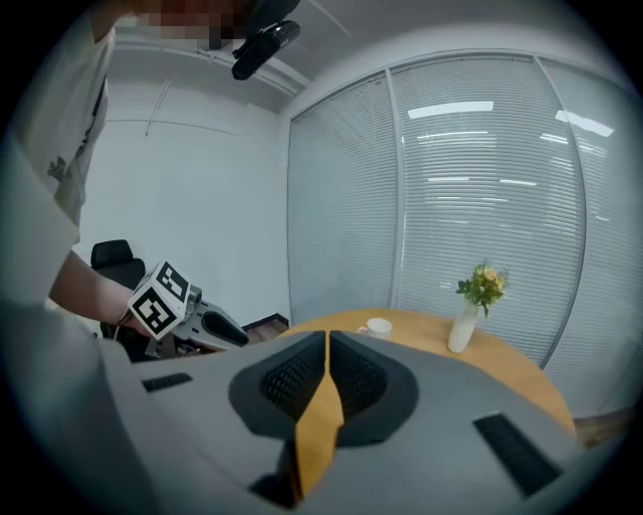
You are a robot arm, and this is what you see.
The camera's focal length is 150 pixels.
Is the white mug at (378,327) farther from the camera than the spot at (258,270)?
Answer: no
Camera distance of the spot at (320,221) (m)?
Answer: 1.20 m
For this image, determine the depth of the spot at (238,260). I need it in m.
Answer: 1.32 m
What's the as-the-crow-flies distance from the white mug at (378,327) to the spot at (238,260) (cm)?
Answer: 134 cm
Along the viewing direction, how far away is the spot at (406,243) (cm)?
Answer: 81 cm
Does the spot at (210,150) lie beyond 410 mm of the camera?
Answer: yes
